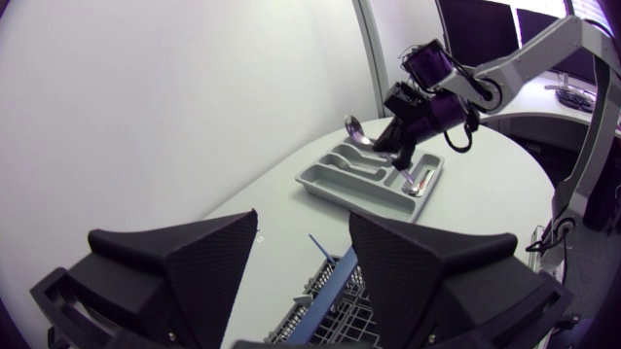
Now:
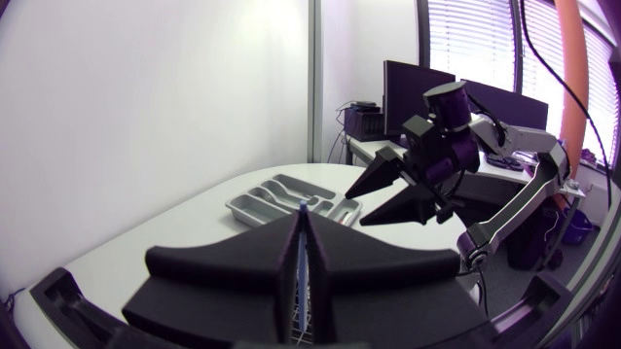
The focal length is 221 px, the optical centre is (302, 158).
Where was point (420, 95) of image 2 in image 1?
[481, 30]
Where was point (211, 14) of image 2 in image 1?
out of view
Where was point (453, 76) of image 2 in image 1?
[507, 6]
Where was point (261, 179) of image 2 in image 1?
[332, 144]
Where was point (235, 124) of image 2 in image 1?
[293, 92]
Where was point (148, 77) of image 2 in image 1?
[186, 67]
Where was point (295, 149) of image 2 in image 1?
[364, 105]
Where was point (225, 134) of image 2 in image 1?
[285, 104]
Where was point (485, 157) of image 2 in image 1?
[558, 96]
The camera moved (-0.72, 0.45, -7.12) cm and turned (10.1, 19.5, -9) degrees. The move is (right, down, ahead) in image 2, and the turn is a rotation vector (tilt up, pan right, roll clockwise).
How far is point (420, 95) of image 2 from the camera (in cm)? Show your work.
Match in image 1: (481, 30)
Lens distortion: too large to triangulate
Estimated depth ≈ 123.2 cm
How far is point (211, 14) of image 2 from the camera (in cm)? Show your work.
Match in image 1: out of view, so can't triangulate
Estimated depth ≈ 68.9 cm
